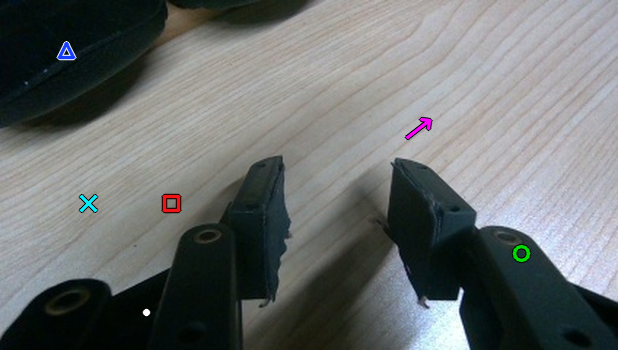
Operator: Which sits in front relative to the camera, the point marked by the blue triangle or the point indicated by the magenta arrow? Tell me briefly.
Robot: Going with the point marked by the blue triangle.
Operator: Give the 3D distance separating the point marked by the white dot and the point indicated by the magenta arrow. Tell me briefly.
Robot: Estimated: 11.5 centimeters.
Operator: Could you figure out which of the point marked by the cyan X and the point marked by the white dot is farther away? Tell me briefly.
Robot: The point marked by the cyan X is further away.
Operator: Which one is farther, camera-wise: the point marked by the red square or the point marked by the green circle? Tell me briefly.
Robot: Looks like the point marked by the red square.
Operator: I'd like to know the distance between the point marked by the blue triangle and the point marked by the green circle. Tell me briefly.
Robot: About 12.4 centimeters, straight-line.
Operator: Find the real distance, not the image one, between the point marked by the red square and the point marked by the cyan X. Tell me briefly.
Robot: Approximately 2.8 centimeters.
